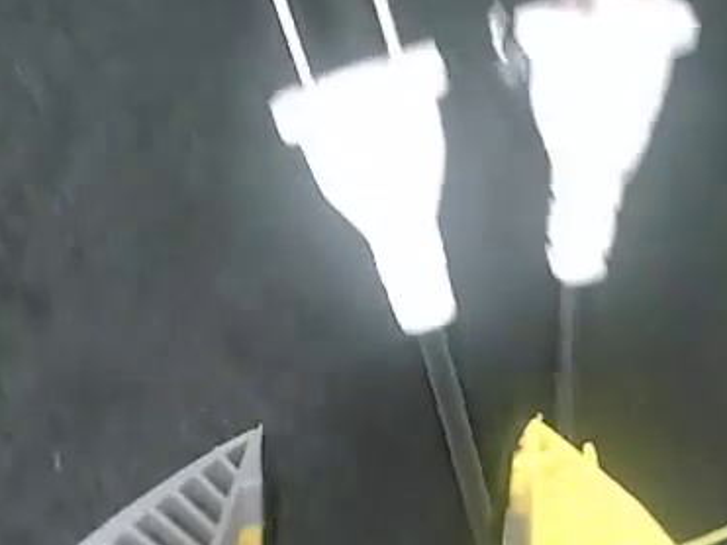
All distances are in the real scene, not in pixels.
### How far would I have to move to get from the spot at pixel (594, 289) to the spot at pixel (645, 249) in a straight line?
Measured point to point, the spot at pixel (594, 289) and the spot at pixel (645, 249) are 0.4 inches apart.

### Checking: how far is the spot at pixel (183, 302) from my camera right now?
From where the picture was taken, the spot at pixel (183, 302) is about 5.7 inches away.

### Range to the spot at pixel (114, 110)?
The distance from the camera to the spot at pixel (114, 110) is 5.4 inches.

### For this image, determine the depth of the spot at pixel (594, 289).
The distance between the lens and the spot at pixel (594, 289) is 5.5 inches.

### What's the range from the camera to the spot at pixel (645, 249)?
From where the picture was taken, the spot at pixel (645, 249) is about 5.5 inches away.

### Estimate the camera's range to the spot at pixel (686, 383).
Seen from the camera, the spot at pixel (686, 383) lies at a depth of 5.6 inches.

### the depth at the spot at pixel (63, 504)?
The distance between the camera and the spot at pixel (63, 504) comes out to 6.0 inches.

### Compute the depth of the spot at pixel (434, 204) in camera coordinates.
Relative to the camera, the spot at pixel (434, 204) sits at a depth of 4.5 inches.

